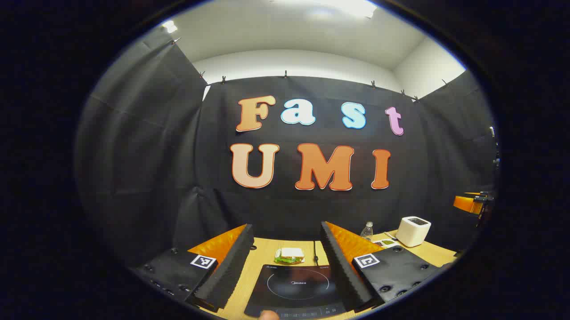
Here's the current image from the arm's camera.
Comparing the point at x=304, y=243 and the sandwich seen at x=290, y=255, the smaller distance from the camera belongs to the sandwich seen at x=290, y=255.
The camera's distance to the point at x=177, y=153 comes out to 71.7 centimetres.
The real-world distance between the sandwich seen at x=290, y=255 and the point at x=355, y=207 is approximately 51.3 centimetres.
